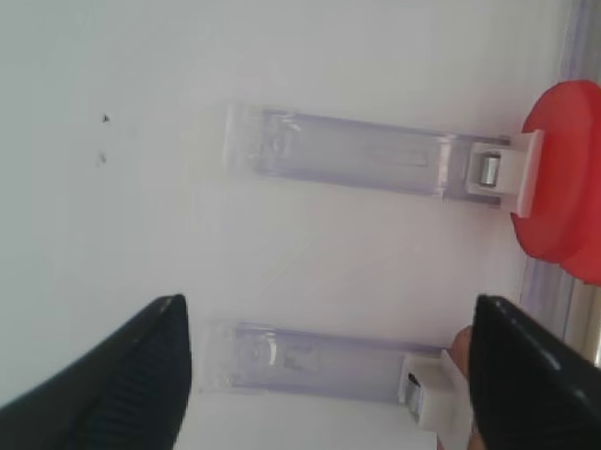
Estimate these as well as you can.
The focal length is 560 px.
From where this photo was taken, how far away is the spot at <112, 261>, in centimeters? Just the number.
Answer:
29.6
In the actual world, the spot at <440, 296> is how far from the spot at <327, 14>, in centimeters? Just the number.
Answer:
15.9
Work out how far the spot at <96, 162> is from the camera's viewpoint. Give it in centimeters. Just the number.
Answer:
28.8
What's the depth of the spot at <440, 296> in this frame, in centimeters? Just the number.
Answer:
29.9
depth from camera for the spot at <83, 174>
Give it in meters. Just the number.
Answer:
0.289
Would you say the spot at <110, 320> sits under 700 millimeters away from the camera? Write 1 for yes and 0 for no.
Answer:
1
